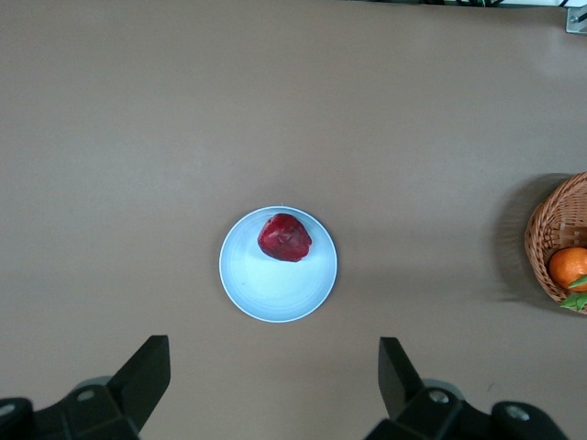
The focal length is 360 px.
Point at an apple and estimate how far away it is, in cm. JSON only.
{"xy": [285, 236], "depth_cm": 53.6}
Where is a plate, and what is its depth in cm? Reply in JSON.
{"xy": [276, 289], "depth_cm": 62.4}
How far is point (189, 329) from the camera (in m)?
0.629
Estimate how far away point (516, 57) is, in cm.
62.1
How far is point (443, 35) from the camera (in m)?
0.614
